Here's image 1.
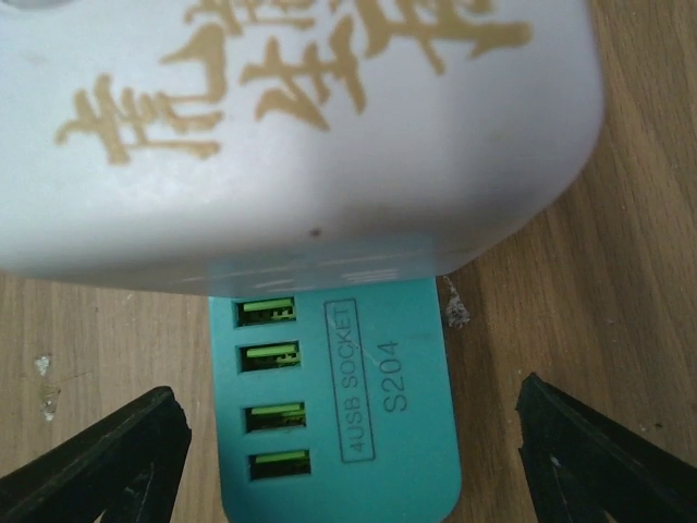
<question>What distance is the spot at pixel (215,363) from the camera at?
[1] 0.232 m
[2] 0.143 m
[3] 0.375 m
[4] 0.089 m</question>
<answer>4</answer>
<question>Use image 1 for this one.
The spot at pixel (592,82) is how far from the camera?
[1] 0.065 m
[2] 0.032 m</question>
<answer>2</answer>
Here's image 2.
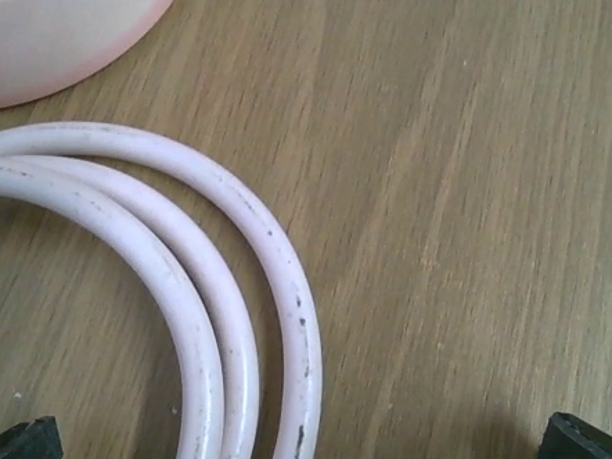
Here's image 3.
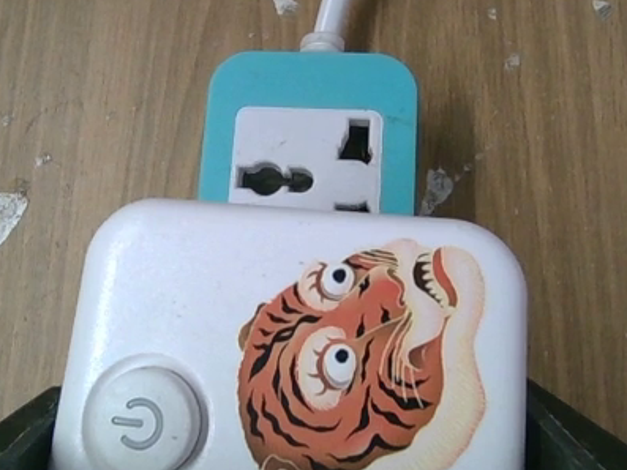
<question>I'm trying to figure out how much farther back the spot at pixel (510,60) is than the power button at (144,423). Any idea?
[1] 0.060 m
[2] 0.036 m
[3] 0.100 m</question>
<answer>3</answer>
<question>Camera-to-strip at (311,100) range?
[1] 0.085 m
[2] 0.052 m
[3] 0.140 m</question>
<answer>3</answer>
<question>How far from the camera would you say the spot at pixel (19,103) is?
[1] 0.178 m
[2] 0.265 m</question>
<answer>1</answer>
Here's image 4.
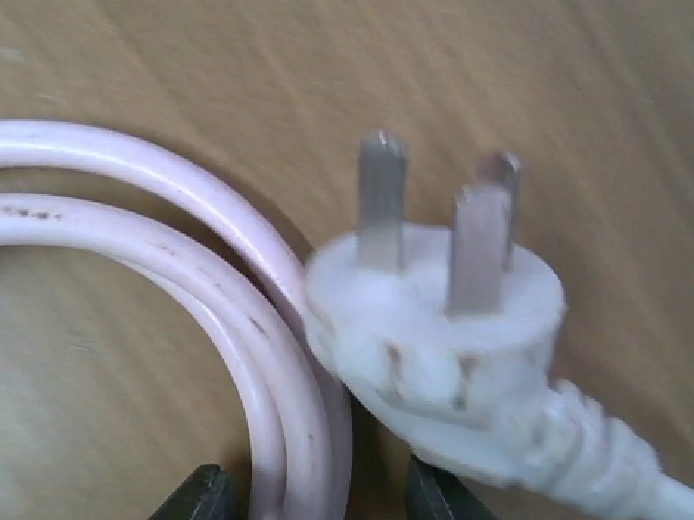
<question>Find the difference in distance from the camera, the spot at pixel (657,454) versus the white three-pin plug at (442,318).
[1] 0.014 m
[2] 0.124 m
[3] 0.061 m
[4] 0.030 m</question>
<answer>4</answer>
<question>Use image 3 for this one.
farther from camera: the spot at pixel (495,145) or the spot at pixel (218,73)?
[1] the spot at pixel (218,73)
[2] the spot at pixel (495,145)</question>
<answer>2</answer>
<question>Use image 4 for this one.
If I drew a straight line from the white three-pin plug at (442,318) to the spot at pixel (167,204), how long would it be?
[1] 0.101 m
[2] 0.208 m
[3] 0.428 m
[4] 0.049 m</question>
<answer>4</answer>
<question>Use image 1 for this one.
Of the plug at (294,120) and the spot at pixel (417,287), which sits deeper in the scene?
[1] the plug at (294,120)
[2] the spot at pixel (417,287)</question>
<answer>2</answer>
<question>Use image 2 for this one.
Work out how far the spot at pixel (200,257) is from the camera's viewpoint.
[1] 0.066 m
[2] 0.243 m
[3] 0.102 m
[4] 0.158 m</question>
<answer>3</answer>
